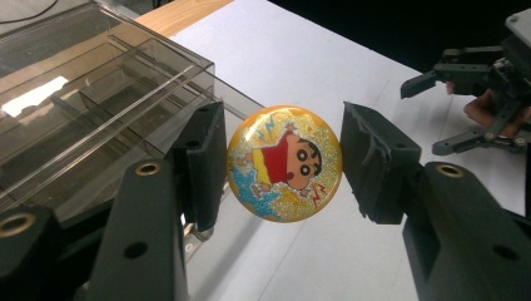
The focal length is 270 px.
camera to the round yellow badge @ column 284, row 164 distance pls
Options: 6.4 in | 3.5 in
3.5 in

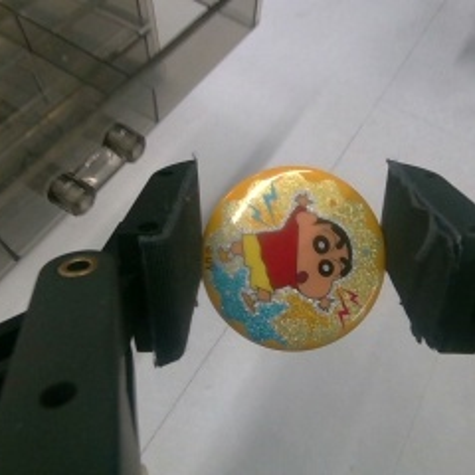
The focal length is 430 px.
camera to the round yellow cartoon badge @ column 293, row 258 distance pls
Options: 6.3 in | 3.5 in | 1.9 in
3.5 in

